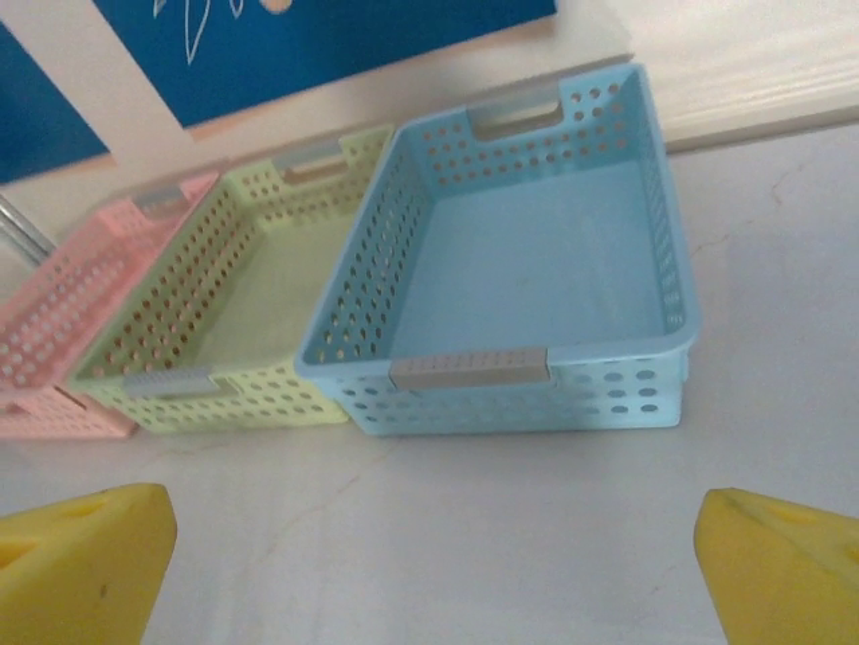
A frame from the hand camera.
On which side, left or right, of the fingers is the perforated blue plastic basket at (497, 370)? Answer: right
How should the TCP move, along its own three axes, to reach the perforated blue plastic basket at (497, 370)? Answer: right: 0.030 m, down: 0.058 m, forward: 0.141 m
